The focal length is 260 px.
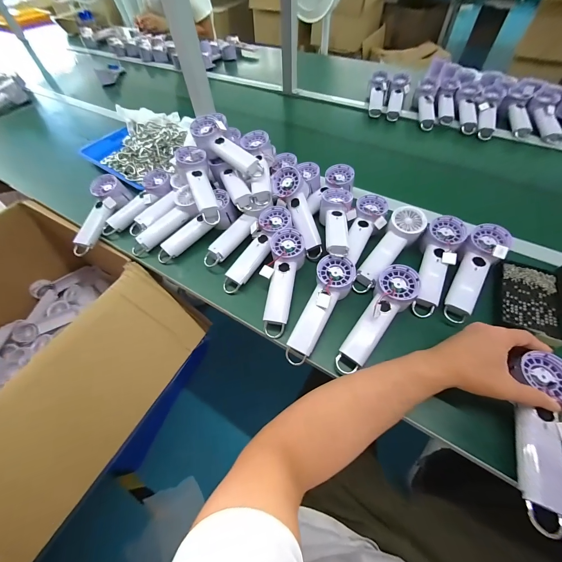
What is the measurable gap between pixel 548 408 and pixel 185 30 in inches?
35.89

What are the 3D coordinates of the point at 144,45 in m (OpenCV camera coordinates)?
(-0.683, -1.173, 1.281)

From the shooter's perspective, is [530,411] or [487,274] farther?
[487,274]

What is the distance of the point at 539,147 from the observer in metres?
0.76

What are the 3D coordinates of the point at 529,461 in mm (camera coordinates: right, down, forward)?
(287, 209, 296)

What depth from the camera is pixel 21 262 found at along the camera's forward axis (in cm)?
82.4

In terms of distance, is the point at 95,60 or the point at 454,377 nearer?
the point at 454,377

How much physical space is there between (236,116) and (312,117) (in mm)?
345

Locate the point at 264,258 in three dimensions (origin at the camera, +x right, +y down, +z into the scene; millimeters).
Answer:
(-32, -44, 495)

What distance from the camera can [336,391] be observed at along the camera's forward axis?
34.7 centimetres

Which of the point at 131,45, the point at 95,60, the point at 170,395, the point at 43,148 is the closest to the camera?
the point at 170,395

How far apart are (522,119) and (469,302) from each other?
0.73 m

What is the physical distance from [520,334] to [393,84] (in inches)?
35.99

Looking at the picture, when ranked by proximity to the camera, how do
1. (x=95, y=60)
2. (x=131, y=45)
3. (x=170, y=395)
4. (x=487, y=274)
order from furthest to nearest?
(x=95, y=60), (x=131, y=45), (x=170, y=395), (x=487, y=274)

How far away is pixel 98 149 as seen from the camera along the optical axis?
787 millimetres

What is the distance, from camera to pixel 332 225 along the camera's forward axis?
0.50 metres

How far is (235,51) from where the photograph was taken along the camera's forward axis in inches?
49.98

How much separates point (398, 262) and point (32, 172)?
162.2 cm

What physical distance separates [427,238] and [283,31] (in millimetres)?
854

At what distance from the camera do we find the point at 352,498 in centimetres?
42.0

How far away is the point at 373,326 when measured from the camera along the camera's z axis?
40.0cm

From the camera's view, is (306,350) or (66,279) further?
(66,279)

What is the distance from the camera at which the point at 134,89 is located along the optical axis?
48.80 inches
